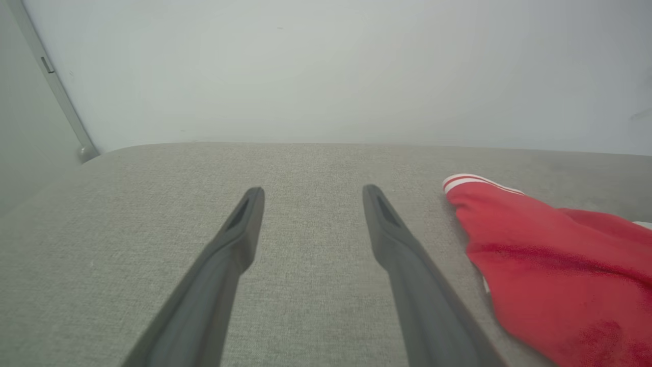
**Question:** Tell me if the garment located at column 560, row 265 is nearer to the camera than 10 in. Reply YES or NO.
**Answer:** YES

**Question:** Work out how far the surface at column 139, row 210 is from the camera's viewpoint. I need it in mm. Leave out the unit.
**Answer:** 263

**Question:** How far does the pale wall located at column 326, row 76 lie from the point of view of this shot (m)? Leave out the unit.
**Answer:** 0.548

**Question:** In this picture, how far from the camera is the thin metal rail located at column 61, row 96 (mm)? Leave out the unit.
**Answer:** 577

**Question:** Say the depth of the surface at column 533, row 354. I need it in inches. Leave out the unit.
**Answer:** 6.0

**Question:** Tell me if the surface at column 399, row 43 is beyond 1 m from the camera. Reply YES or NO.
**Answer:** NO

